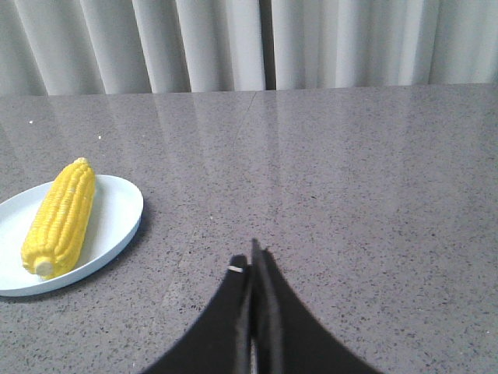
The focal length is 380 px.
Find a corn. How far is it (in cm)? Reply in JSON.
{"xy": [50, 249], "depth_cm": 34.1}
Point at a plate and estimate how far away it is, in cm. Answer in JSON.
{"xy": [118, 200], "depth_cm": 45.3}
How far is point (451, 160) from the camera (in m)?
0.474
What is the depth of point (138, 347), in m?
0.293
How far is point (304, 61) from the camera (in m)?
0.737
